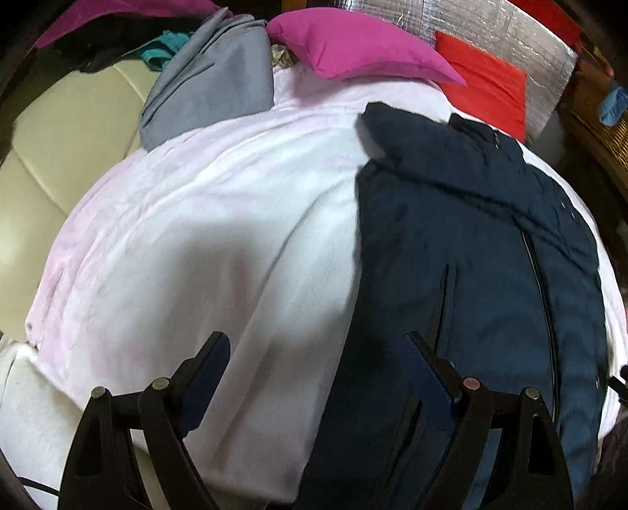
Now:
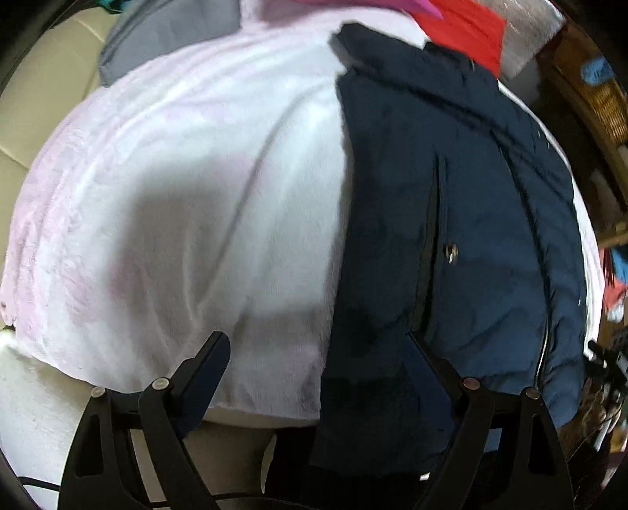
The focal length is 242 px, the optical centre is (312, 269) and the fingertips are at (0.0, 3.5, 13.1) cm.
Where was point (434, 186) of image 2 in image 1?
[439, 302]
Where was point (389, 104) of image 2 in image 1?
[406, 205]
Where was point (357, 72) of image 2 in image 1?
[377, 166]
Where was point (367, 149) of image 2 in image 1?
[374, 265]
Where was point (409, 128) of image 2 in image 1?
[422, 232]
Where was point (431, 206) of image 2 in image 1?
[433, 324]
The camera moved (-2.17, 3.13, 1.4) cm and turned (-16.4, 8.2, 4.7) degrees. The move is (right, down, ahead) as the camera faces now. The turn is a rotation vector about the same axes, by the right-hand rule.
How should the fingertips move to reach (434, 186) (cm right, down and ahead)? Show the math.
Same point in image 1: (439, 302)
Lens distortion: too large to triangulate
Depth ≈ 15.7 cm
Right of the camera ≈ 9.1 cm
Down from the camera ≈ -6.2 cm
Offset = (right, down, depth) - fingertips = (9.1, -6.2, 15.7) - (0.0, 3.5, 13.1) = (9.1, -9.7, 2.6) cm
Would closing now pinch that exact spot? no
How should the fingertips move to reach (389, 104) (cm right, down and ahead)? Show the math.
Same point in image 1: (406, 205)
Lens distortion: too large to triangulate
Depth ≈ 18.3 cm
Right of the camera ≈ 7.4 cm
Down from the camera ≈ -15.7 cm
Offset = (right, down, depth) - fingertips = (7.4, -15.7, 18.3) - (0.0, 3.5, 13.1) = (7.4, -19.2, 5.2) cm
Would closing now pinch that exact spot? no
